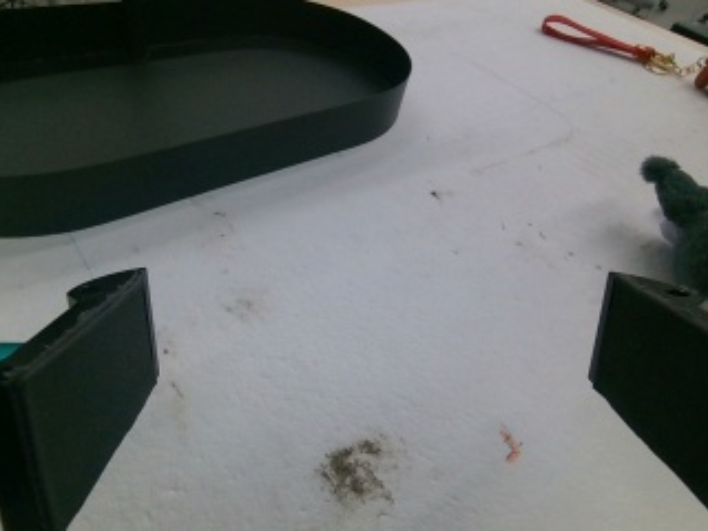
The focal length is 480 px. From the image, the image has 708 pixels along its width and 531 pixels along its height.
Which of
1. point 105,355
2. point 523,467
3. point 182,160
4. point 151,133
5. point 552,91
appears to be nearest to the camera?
point 105,355

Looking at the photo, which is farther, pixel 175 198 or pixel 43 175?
pixel 175 198

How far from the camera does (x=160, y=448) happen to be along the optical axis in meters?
0.14

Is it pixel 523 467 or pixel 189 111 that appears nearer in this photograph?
pixel 523 467

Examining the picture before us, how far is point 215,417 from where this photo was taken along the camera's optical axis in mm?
146

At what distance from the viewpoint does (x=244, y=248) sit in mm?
200

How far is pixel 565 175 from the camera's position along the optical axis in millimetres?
306

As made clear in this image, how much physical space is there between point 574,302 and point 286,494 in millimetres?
154

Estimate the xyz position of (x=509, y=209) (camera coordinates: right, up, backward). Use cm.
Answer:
(8.4, 3.1, -26.5)

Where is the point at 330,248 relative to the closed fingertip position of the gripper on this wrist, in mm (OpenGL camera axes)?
(-14, 14, -99)

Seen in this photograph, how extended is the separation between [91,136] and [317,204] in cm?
12.1

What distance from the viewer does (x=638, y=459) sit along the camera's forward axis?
17.0cm

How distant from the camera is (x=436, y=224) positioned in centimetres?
24.2

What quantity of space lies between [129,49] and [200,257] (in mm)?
190

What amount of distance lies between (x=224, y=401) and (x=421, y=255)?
113 mm

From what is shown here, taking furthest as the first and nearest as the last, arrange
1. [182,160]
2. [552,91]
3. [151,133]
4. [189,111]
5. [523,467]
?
[552,91] > [189,111] > [151,133] > [182,160] > [523,467]

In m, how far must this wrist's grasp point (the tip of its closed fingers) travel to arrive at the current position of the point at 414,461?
0.07

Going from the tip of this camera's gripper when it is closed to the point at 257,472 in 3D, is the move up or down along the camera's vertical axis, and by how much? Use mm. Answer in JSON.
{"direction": "down", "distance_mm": 54}

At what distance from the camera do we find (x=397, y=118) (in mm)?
304

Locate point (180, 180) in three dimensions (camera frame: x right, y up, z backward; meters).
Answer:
(-0.077, 0.038, -0.207)

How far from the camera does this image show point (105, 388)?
0.229 feet

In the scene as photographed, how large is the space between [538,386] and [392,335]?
0.06 m

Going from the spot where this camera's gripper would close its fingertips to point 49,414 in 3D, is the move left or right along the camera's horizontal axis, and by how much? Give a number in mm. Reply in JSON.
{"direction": "left", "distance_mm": 40}

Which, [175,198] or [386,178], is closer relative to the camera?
[175,198]

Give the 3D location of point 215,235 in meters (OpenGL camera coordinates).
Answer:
(-0.060, 0.013, -0.202)

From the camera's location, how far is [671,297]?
8.6cm

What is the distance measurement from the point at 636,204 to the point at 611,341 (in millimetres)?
239
